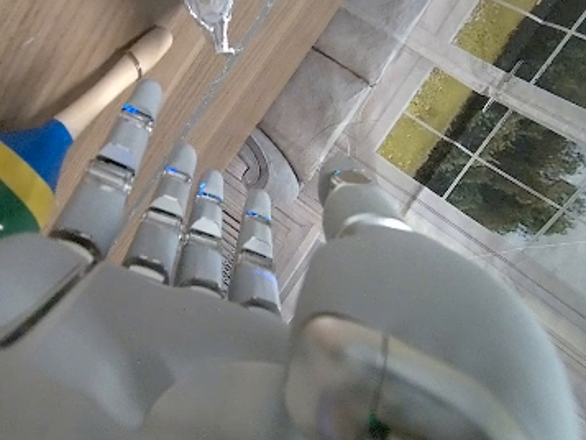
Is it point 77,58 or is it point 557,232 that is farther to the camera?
point 557,232

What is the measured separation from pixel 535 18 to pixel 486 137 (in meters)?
0.163

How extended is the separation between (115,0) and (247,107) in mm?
333

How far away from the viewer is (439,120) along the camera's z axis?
626 millimetres

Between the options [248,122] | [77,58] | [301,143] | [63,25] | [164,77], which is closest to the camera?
[63,25]

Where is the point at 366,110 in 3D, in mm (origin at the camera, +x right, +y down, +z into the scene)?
(116, -169, 633)

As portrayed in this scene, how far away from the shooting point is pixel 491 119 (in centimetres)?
61.3

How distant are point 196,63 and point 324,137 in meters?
0.359

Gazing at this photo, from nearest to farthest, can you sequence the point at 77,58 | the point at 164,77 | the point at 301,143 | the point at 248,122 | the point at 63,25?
the point at 63,25 < the point at 77,58 < the point at 164,77 < the point at 248,122 < the point at 301,143

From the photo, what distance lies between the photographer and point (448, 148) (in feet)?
2.051

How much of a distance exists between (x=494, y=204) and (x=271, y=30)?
424 millimetres

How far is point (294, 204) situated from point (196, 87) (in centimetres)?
34.5

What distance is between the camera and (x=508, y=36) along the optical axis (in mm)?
601

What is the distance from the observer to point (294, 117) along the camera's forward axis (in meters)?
0.645

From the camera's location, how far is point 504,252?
626 millimetres

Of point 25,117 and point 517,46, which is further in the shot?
point 517,46

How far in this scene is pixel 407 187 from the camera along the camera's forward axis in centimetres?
63.5

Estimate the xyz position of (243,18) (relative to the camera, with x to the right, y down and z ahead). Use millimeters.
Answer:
(-49, -179, 340)

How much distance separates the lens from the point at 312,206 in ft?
2.160

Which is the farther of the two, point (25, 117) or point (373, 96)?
point (373, 96)

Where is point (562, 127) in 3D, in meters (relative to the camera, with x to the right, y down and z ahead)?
(0.368, -0.123, 0.588)

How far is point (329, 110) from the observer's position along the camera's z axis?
638 millimetres

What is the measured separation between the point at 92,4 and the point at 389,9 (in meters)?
0.551
